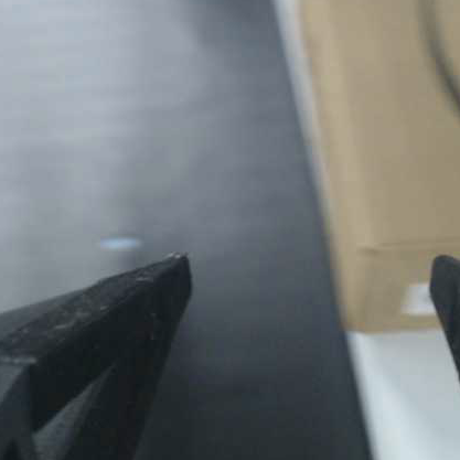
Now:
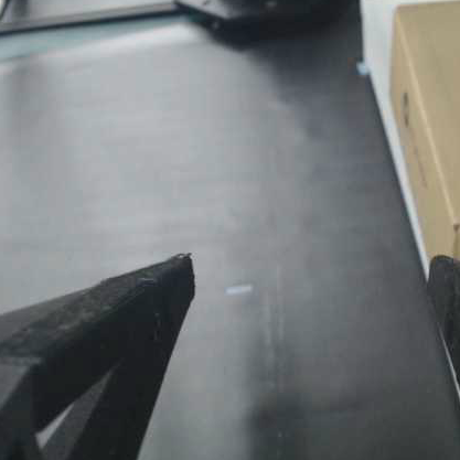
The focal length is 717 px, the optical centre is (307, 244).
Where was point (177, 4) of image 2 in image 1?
out of view
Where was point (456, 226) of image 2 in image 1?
[366, 250]
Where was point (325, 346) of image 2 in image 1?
[220, 319]
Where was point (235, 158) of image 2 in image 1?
[115, 67]
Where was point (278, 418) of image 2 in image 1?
[167, 406]
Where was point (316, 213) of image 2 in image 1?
[210, 147]
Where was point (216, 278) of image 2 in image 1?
[95, 229]
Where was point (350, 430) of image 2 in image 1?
[245, 420]
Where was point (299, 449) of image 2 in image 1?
[190, 443]
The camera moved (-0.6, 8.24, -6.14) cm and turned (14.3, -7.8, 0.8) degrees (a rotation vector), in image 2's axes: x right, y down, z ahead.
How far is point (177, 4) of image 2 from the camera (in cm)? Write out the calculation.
Same point in image 1: out of view, so can't triangulate
Estimated depth ≈ 80.8 cm
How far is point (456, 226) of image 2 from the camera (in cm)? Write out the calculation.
Same point in image 1: (366, 250)
Lens distortion: small
With the camera's turn undone = (366, 250) rotated by (-14.3, 7.8, -0.8) degrees = (472, 434)
Disparity in y = 434 − 226 = 208 px
Pixels from centre = 434 − 244 = 190 px
Depth = (focal length × move down − pixels from centre × move ahead) ÷ disparity = (717 × 8.24 − 190 × (-6.14)) ÷ 208 = (5908.08 − (-1166.6)) ÷ 208 = 7074.68 ÷ 208 = 34.0 cm
